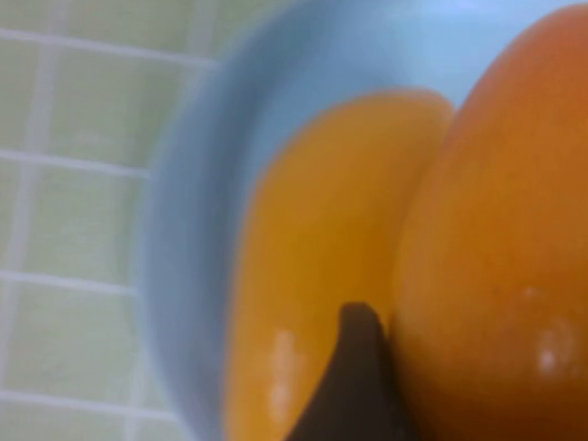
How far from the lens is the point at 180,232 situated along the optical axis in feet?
0.765

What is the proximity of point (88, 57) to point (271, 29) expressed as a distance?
0.210 feet

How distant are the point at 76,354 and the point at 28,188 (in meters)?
0.060

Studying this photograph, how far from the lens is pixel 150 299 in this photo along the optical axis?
23.2 cm

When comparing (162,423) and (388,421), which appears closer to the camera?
(388,421)

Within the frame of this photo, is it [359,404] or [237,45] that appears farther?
[237,45]

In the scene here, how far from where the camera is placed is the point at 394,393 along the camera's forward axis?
0.277 ft

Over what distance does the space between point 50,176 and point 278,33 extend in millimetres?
94

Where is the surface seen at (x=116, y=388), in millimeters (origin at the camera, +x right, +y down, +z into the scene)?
(-62, 59, 238)

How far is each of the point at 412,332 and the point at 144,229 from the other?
0.156 meters

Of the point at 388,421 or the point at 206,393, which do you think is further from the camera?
the point at 206,393

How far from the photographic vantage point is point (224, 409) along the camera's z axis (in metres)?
0.233

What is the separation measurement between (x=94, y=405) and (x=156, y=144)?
94 millimetres

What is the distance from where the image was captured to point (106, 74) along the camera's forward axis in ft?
0.777

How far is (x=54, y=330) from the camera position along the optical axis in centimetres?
23.8

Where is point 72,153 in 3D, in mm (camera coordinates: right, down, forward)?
(-77, -23, 236)

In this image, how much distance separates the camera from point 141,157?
0.236 m

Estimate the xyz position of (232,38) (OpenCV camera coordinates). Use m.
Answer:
(-0.022, -0.064, 0.239)

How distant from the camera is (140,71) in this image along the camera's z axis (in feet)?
0.775

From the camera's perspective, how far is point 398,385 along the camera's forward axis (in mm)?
87

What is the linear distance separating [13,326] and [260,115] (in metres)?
0.114
